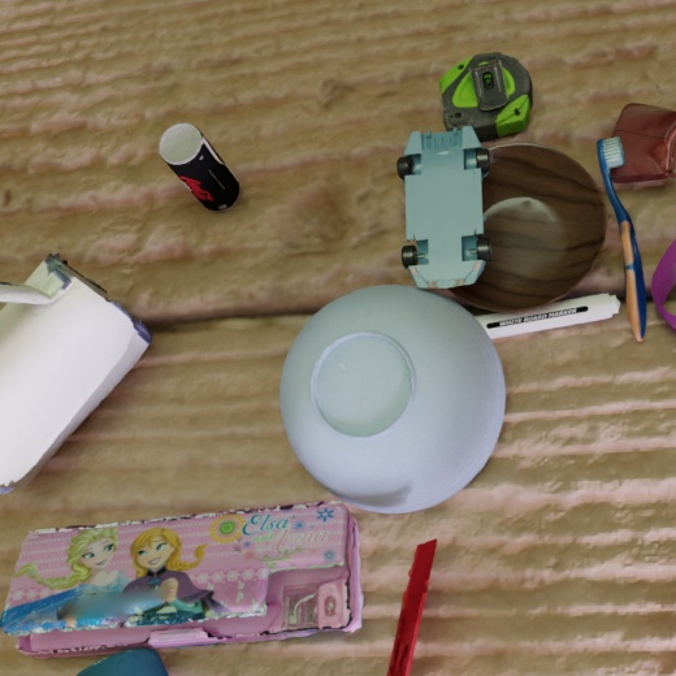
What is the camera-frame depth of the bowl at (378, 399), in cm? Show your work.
Edges: (394, 284), (394, 514)
True size across the line of sight: about 14.5 cm
Apparent size = 514 - 284 = 230 px
Focal length: about 1190 px
Depth = focal length * true size / apparent size = 1190 * 14.5 / 230 = 75.0 cm
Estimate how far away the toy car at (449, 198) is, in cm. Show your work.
Edges: (444, 131), (443, 290)
True size across the line of sight: about 10.3 cm
Apparent size = sqrt((444 - 443)^2 + (290 - 131)^2) = 159 px
Depth = focal length * true size / apparent size = 1190 * 10.3 / 159 = 77.1 cm
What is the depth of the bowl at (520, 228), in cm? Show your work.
Edges: (552, 148), (504, 312)
True size across the line of sight: about 11.3 cm
Apparent size = sqrt((552 - 504)^2 + (312 - 148)^2) = 171 px
Depth = focal length * true size / apparent size = 1190 * 11.3 / 171 = 78.6 cm
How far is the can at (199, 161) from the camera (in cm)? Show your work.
Edges: (167, 128), (232, 206)
True size across the line of sight: about 7.1 cm
Apparent size = sqrt((232 - 167)^2 + (206 - 128)^2) = 102 px
Depth = focal length * true size / apparent size = 1190 * 7.1 / 102 = 82.8 cm
